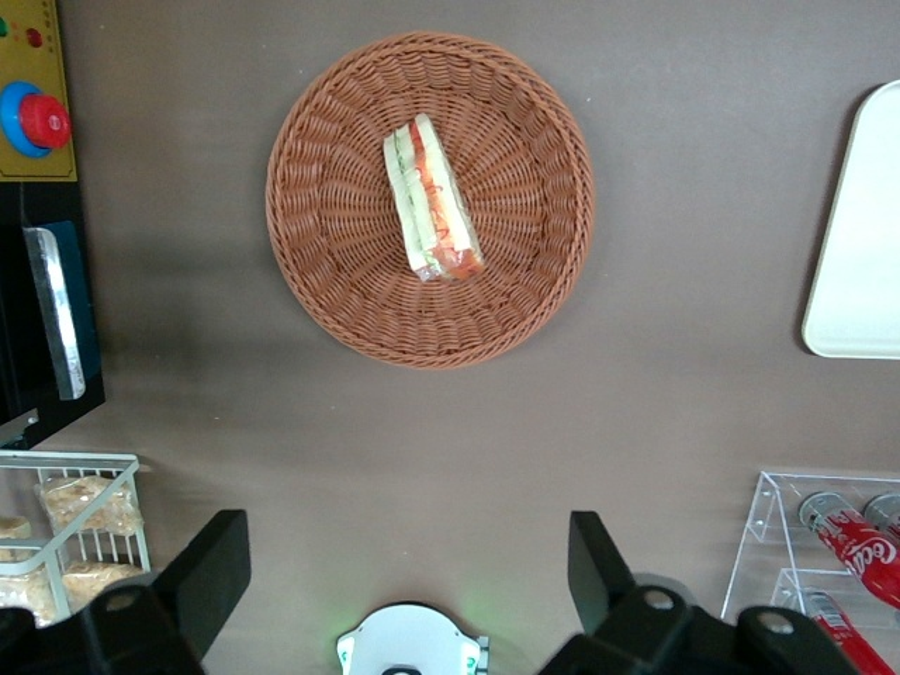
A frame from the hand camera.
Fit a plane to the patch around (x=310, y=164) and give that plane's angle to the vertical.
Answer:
37 deg.
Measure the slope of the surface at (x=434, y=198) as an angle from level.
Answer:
44 deg.
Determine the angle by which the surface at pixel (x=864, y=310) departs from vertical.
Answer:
90 deg.
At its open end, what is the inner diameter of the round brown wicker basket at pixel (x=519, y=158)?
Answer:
27.6 cm.
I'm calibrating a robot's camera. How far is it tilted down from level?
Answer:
72 deg.
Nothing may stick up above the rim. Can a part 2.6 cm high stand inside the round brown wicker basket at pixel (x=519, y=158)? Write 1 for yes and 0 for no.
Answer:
1
